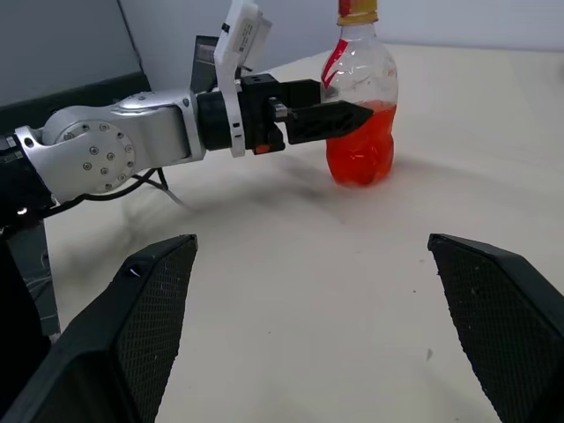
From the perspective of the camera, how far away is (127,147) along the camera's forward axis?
0.266m

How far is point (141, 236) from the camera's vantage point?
1.073 ft

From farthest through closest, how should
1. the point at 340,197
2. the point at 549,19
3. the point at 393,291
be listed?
1. the point at 549,19
2. the point at 340,197
3. the point at 393,291

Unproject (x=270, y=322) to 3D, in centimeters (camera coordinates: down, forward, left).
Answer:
(7.1, 22.1, 0.4)

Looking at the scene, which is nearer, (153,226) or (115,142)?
(115,142)

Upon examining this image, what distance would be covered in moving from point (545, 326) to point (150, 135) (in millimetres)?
270

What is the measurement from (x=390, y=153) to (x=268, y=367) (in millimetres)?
219

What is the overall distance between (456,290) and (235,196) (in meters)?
0.281

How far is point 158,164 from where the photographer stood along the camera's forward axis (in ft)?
0.940

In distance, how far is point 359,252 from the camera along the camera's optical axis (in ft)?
0.846

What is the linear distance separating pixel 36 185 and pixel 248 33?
0.623 feet

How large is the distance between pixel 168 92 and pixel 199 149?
0.052m

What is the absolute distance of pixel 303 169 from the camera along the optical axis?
0.369 m

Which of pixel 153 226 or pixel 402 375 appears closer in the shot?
pixel 402 375

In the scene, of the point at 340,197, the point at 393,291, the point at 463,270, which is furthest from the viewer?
the point at 340,197

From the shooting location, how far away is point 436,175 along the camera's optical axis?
31.3 centimetres

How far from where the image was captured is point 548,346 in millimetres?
61

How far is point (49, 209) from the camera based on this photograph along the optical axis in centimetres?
26.8

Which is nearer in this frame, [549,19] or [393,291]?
[393,291]

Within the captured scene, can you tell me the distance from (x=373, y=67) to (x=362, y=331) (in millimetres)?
200

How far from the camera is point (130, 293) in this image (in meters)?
0.067

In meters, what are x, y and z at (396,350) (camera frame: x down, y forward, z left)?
(0.077, 0.191, -0.066)

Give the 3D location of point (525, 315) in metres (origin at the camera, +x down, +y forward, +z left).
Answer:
(0.020, 0.065, -0.047)
